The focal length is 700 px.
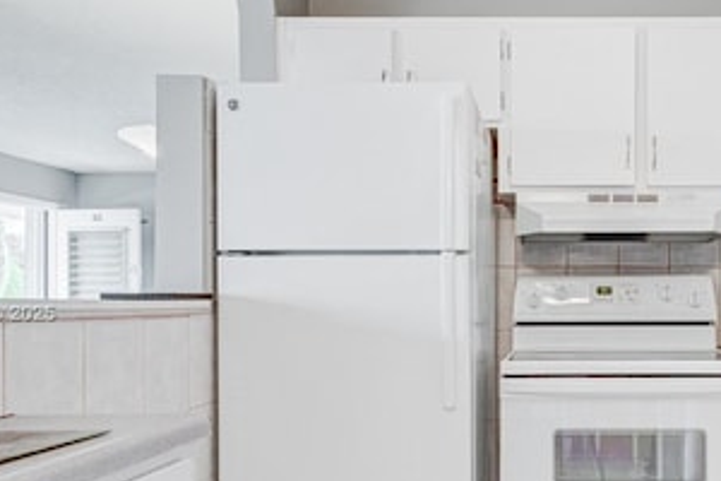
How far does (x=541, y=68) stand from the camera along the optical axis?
8.24 ft

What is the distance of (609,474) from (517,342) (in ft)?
2.63

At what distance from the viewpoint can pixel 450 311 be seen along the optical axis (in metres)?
1.95

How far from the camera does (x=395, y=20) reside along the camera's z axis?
8.59ft

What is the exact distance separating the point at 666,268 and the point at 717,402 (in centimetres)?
90

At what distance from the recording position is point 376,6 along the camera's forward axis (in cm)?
295

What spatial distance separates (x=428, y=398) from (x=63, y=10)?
3122 mm

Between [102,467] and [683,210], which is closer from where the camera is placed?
[102,467]

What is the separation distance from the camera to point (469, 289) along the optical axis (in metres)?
2.01

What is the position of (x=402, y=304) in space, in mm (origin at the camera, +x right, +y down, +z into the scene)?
(129, 184, 1992)

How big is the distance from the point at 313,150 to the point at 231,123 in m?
0.24

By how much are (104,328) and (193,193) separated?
59cm

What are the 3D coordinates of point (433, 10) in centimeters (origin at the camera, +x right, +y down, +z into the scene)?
(32, -91, 290)

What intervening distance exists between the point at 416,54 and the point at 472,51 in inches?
7.9

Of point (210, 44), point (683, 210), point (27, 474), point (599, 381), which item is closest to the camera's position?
point (27, 474)

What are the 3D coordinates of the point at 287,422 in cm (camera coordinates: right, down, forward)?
(-20, 53, 206)

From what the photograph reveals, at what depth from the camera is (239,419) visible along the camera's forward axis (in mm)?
2088

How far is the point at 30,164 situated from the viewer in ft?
25.3

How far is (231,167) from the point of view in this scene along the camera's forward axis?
2.15m

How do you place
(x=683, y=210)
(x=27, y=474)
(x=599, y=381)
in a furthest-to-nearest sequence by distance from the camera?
(x=683, y=210)
(x=599, y=381)
(x=27, y=474)

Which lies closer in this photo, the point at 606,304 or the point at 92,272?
the point at 606,304

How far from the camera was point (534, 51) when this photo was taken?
252cm

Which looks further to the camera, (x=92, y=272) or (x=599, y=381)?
(x=92, y=272)
